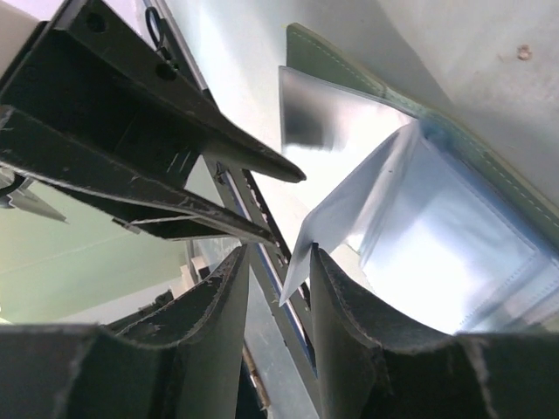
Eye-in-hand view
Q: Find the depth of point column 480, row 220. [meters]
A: 0.120 meters, roughly.
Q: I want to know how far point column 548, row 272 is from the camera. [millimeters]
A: 105 millimeters or so.
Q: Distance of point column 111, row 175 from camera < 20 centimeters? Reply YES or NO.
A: YES
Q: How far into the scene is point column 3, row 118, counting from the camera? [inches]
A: Looks like 5.5 inches.
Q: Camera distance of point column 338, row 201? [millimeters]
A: Approximately 153 millimeters.
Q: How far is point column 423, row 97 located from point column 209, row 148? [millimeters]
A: Around 110 millimeters, point to point.
